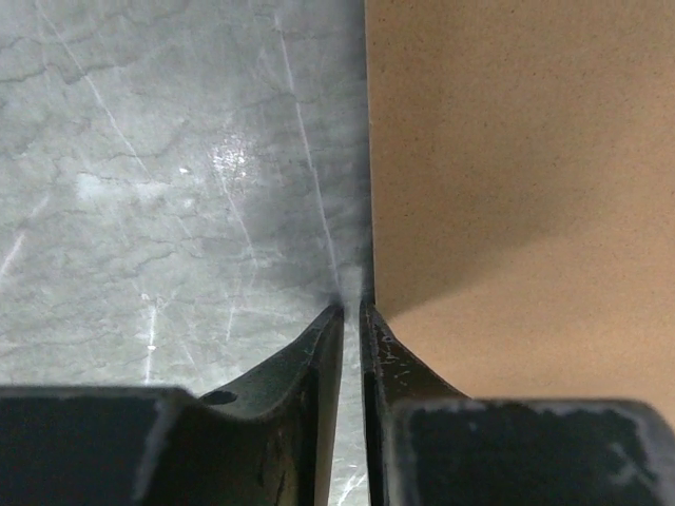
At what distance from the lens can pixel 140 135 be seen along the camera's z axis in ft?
0.362

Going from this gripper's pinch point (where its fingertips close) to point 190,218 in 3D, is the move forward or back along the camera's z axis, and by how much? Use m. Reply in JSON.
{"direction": "back", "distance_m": 0.023}

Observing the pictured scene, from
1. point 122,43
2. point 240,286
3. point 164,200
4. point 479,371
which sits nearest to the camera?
point 122,43

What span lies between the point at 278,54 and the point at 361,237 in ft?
0.176

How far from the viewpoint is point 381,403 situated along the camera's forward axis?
0.070 m

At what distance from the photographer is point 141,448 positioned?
32 mm

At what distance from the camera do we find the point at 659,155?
110mm

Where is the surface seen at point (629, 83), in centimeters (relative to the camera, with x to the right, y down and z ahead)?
(6.7, -3.9, 9.9)

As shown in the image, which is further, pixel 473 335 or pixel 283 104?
pixel 473 335

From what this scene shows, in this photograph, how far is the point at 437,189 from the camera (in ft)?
0.384

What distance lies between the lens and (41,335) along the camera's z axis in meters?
0.156

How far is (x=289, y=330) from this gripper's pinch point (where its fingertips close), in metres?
0.023

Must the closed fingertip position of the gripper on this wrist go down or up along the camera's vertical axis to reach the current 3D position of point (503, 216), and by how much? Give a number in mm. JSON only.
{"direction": "up", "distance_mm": 28}

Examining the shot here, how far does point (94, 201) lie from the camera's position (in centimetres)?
12.2

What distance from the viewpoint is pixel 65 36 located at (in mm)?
96

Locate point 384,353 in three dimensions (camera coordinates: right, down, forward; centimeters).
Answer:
(1.0, 2.1, 9.7)

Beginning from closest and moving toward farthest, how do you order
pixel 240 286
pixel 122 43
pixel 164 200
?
1. pixel 122 43
2. pixel 164 200
3. pixel 240 286

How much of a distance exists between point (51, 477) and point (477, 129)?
102 millimetres

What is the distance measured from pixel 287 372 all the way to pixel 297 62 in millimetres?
65

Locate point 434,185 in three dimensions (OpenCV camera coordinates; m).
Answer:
(0.025, -0.018, 0.117)

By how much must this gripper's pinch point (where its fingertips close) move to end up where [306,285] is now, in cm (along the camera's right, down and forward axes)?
(-1.4, -0.8, -0.7)

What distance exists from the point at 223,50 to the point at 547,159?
0.081 m

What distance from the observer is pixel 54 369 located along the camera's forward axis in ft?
0.550

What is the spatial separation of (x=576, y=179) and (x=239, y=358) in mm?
124

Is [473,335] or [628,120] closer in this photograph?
[628,120]

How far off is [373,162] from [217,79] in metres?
0.040

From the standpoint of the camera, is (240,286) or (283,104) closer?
(283,104)
